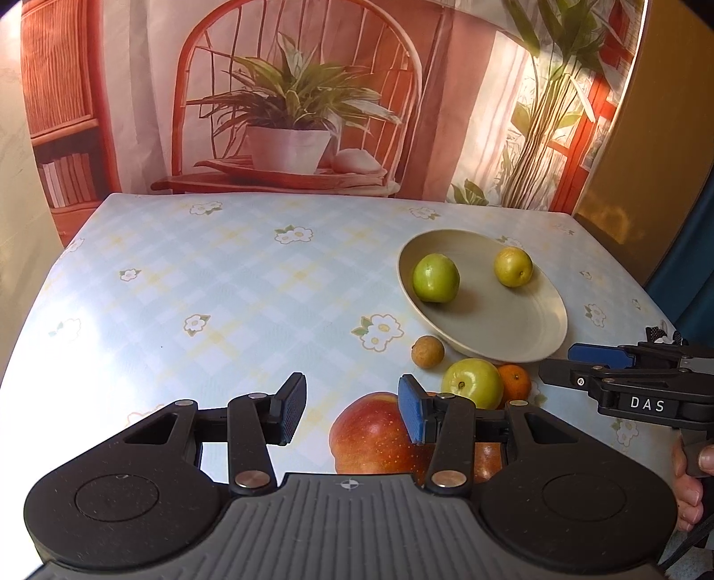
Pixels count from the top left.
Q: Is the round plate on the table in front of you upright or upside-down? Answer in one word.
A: Upright
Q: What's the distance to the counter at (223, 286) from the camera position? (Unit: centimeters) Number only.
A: 31.8
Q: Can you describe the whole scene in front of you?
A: I see a table covered with a pale floral cloth, with a round plate and several green, yellow, orange and red fruits on it. Behind the table is a reddish backdrop with a chair, a potted plant and curtains. On the right, a hand is by another black gripper marked DAS.
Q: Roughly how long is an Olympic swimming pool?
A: 50 metres
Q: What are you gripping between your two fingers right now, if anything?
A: Nothing
